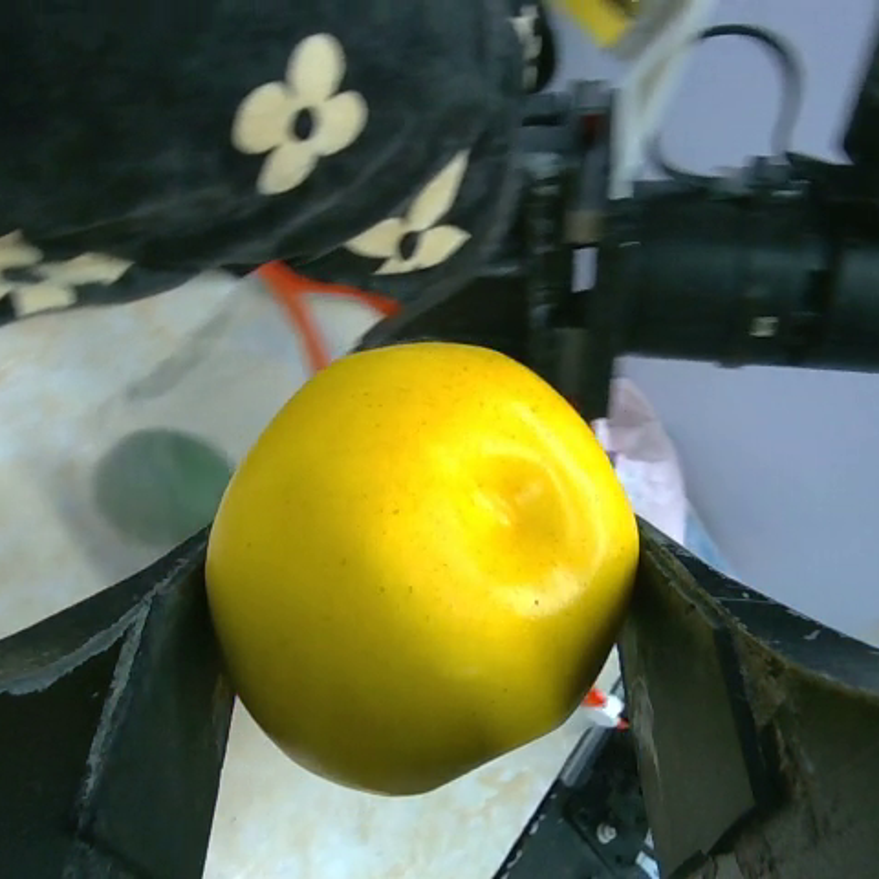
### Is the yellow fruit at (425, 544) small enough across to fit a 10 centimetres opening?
yes

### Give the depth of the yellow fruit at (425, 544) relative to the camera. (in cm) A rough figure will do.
about 9 centimetres

